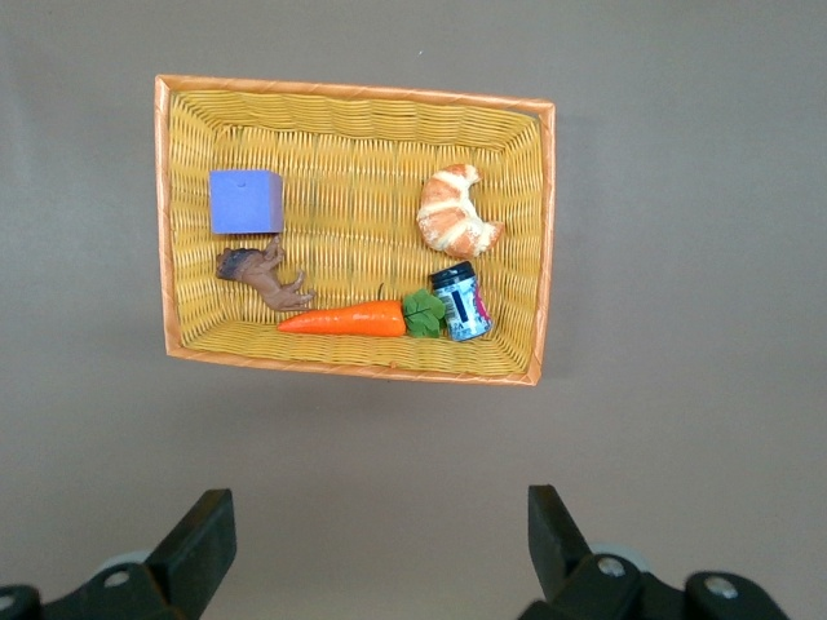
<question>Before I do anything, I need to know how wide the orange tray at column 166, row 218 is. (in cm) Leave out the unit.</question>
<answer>39.6</answer>
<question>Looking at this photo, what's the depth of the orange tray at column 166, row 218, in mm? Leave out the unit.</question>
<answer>499</answer>
